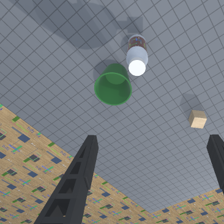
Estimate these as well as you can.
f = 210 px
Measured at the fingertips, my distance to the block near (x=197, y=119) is 17 inches.
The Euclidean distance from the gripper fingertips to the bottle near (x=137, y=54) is 10 inches.
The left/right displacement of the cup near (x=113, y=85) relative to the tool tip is 3 inches left.
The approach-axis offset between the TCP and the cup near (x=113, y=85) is 14 inches.
